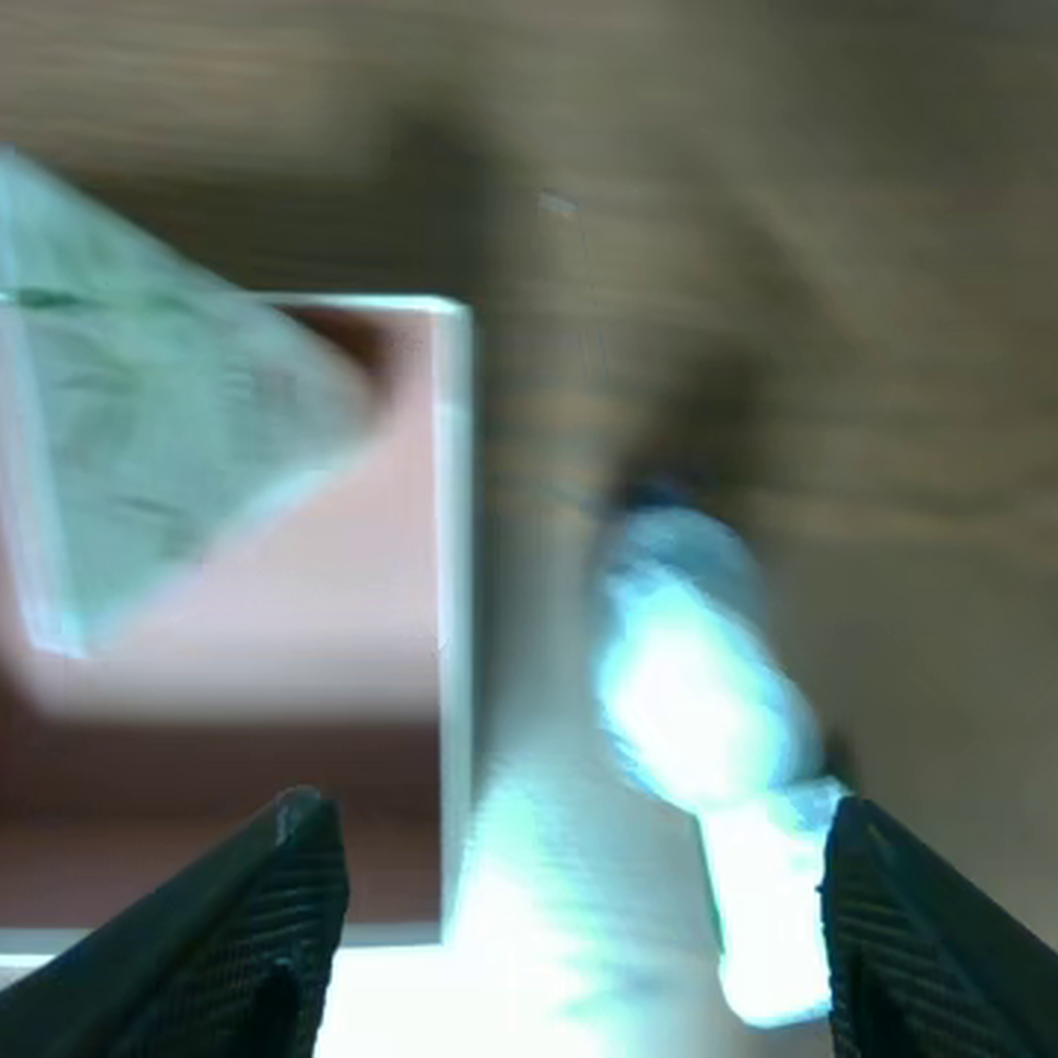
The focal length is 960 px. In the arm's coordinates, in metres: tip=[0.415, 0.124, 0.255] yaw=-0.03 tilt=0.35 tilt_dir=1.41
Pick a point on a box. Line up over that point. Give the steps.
Box: pixel (7, 777)
Going straight down, the gripper lands at: (538, 561)
Offset right in the picture ≈ -0.203 m
Offset up in the picture ≈ -0.084 m
Picture right, in the arm's axes = (cos(yaw), sin(yaw)) = (cos(-0.03), sin(-0.03)) = (1.000, -0.030)
Picture up, in the arm's axes = (-sin(yaw), cos(yaw)) = (0.030, 1.000)
Move = offset right * picture right + offset up * picture up = -0.203 * (1.000, -0.030) + (-0.084) * (0.030, 1.000) = (-0.206, -0.078) m
Target = tip + move = (0.415, 0.124) + (-0.206, -0.078) = (0.209, 0.046) m
Length of the move = sqrt((-0.206)^2 + (-0.078)^2) = 0.220 m
Lined up before moving (within 0.02 m)? 0.220 >= 0.02, so no
